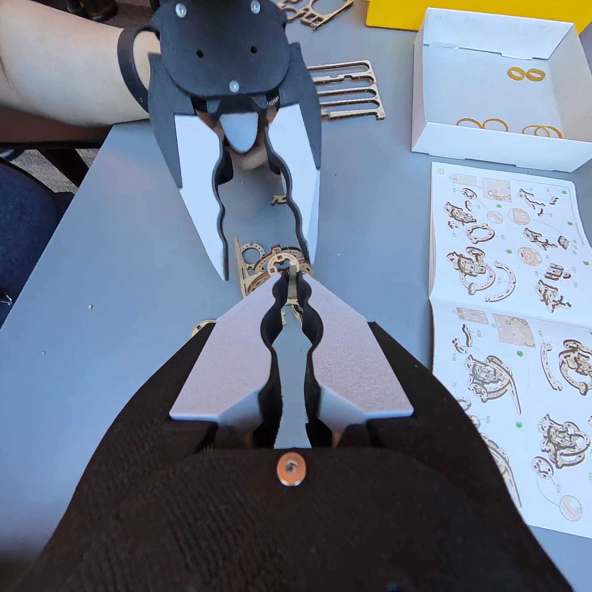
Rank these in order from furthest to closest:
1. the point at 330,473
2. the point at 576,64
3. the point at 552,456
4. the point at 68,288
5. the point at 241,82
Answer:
the point at 576,64, the point at 68,288, the point at 552,456, the point at 241,82, the point at 330,473

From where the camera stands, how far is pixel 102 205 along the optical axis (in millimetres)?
244

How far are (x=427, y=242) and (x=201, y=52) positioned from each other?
0.220 meters

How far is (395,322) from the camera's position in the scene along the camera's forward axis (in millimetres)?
212

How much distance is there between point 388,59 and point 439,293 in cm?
31.1

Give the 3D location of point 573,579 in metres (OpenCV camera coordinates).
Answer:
(0.179, 0.182, 0.160)

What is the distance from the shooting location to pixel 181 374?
75 millimetres

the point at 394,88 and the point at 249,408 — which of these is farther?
the point at 394,88

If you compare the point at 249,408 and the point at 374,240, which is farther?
the point at 374,240

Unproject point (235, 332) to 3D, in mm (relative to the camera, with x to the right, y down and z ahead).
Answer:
(-22, 13, 90)

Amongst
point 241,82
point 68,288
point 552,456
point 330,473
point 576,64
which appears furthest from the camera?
point 576,64

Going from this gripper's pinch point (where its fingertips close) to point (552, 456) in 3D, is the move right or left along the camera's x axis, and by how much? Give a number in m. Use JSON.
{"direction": "right", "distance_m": 0.186}

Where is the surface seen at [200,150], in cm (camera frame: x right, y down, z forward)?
(-5.9, -8.9, 15.3)

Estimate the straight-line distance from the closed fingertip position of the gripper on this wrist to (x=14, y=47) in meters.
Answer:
0.356

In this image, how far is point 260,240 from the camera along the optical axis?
9.22 inches

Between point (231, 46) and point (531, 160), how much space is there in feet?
0.981

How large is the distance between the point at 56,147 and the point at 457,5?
0.578 metres

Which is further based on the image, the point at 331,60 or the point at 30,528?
the point at 331,60

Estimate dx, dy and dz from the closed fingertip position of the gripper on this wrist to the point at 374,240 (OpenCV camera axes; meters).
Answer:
(0.076, -0.039, 0.082)

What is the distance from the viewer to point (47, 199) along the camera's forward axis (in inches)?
11.94

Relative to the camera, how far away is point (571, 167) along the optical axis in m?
0.254

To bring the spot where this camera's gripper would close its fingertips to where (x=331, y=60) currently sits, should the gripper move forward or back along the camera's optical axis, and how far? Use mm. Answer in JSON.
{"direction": "forward", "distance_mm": 158}

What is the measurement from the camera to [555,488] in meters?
0.174

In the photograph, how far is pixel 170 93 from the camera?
14.4 centimetres

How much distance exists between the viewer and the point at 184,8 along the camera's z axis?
0.134 meters

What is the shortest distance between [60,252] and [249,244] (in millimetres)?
174

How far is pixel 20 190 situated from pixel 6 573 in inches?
13.40
